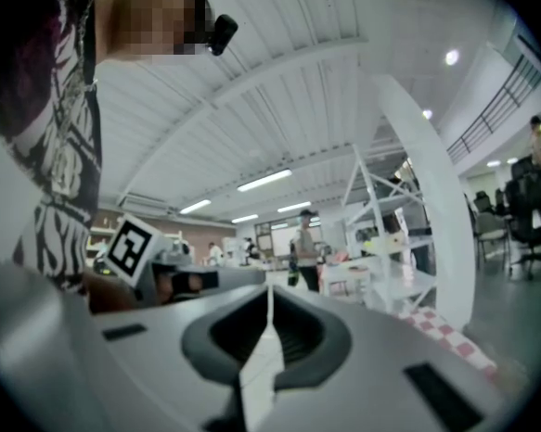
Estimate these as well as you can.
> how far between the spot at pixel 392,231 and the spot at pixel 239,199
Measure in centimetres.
Straight line: 414.2 centimetres.
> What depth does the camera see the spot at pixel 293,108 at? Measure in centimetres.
Around 157.2 centimetres.
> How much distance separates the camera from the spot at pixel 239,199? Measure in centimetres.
I'd estimate 447.9 centimetres.
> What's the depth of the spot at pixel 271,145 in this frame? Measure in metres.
2.258 metres or so.
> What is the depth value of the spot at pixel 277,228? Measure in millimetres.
The spot at pixel 277,228 sits about 5075 millimetres away.
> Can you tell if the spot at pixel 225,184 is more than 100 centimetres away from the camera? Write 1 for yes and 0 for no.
1
